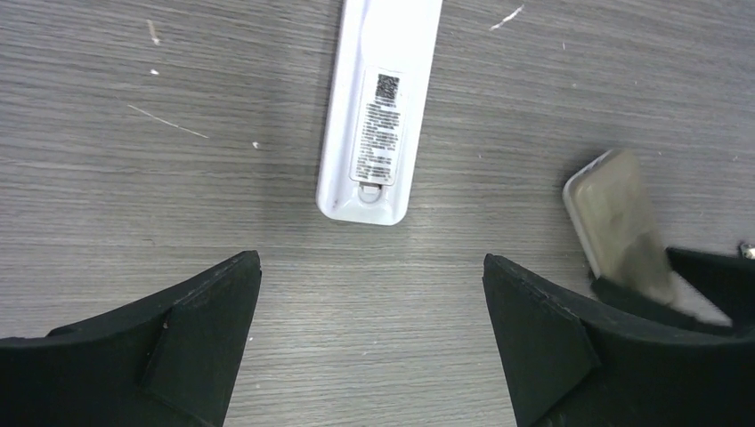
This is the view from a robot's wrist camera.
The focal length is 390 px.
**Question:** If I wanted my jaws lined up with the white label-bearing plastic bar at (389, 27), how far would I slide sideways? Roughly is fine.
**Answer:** right by 1 centimeter

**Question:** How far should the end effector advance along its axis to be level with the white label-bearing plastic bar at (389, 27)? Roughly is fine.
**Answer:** 11 centimeters

